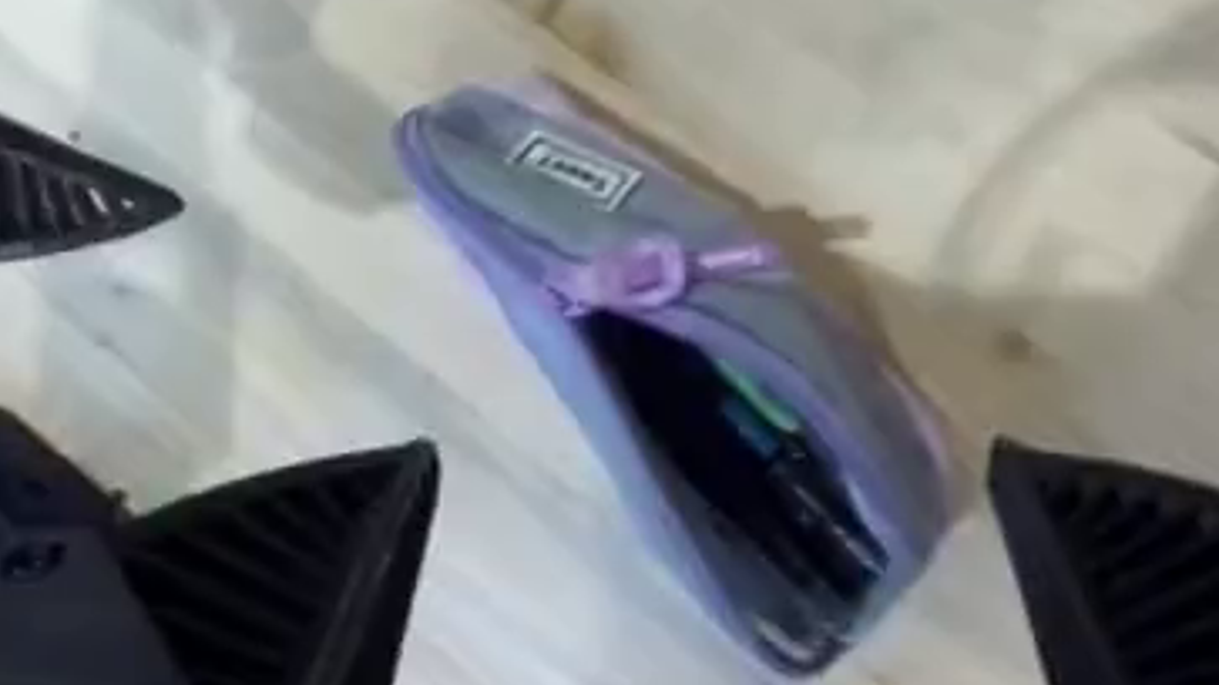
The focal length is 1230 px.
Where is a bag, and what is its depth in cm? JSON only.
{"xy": [555, 216], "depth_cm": 35.6}
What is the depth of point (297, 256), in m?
0.493
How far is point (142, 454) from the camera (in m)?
0.542
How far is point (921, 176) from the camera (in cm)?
40.1
